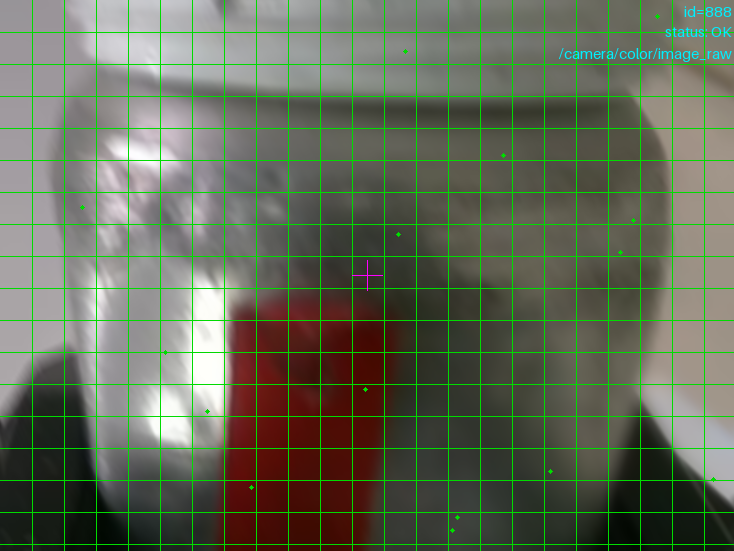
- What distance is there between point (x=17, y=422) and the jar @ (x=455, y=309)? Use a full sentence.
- The straight-line distance between point (x=17, y=422) and the jar @ (x=455, y=309) is 3.5 cm.
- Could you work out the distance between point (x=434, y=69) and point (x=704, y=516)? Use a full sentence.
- The distance separating point (x=434, y=69) and point (x=704, y=516) is roughly 3.9 cm.
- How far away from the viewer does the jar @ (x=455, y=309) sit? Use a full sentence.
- Seen from the camera, the jar @ (x=455, y=309) lies at a depth of 5.8 cm.
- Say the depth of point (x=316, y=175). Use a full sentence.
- Looking through the camera, point (x=316, y=175) is about 5.6 cm away.
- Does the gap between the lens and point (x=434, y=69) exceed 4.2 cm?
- Yes
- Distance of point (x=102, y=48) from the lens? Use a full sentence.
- Along the camera's viewing axis, point (x=102, y=48) is 6.1 cm out.
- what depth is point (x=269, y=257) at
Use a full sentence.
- From the lens, point (x=269, y=257) is about 5.6 cm away.
